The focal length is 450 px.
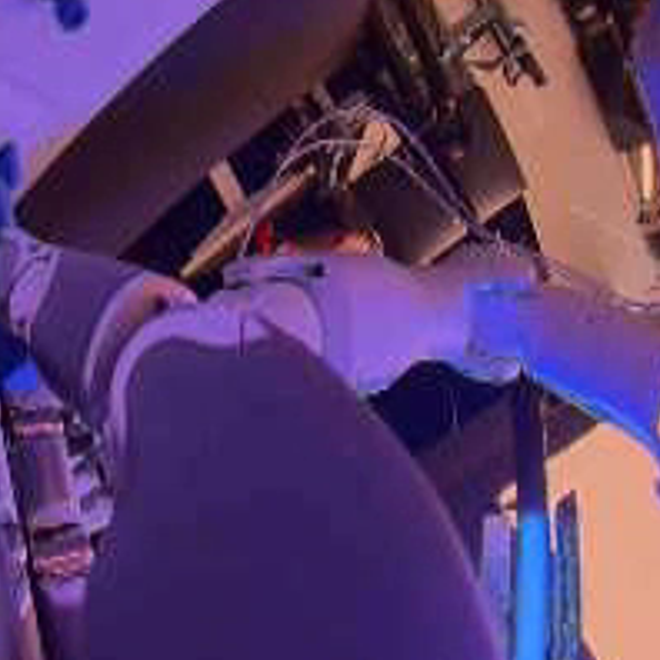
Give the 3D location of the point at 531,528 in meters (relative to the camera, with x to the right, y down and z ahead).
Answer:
(0.287, 0.193, 0.591)

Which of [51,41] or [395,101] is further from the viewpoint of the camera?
[395,101]

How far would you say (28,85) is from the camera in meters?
0.189

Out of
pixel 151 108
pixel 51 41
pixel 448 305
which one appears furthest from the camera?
pixel 448 305

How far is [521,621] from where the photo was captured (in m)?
0.548

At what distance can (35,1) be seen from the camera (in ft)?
0.488

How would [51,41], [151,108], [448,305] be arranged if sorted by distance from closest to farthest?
[51,41], [151,108], [448,305]

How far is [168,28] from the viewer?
0.263m

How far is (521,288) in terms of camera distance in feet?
1.786

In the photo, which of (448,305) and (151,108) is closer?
(151,108)

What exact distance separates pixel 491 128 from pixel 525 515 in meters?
1.429

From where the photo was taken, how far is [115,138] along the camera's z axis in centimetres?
34.4

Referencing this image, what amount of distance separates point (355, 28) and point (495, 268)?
294mm

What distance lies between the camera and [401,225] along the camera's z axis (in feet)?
5.481

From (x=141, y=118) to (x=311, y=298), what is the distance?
19.0 centimetres

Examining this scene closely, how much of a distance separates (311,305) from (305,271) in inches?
1.16

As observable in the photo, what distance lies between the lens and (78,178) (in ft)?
1.143

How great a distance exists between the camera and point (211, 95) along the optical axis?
43.1cm

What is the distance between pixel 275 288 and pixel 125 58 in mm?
188

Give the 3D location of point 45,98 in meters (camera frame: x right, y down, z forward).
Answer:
(-0.147, -0.114, 0.212)

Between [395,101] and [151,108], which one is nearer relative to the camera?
[151,108]

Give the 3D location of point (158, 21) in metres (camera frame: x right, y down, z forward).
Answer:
(-0.088, -0.155, 0.246)

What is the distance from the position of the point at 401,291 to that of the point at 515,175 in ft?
4.636
